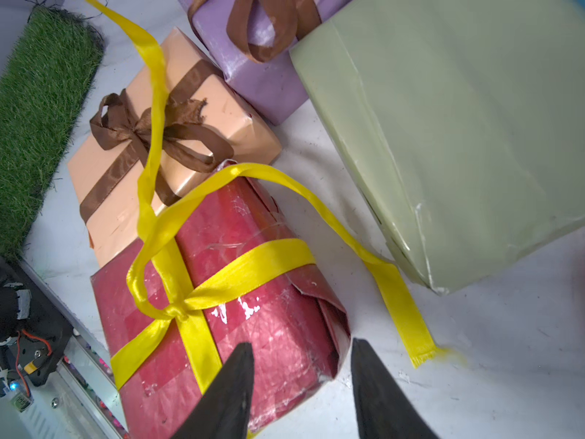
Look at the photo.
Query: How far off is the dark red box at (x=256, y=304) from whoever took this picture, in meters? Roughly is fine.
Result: about 0.14m
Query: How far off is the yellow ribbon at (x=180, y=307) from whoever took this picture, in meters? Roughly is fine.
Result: about 0.14m
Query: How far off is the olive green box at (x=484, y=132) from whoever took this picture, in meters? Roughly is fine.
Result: about 0.12m
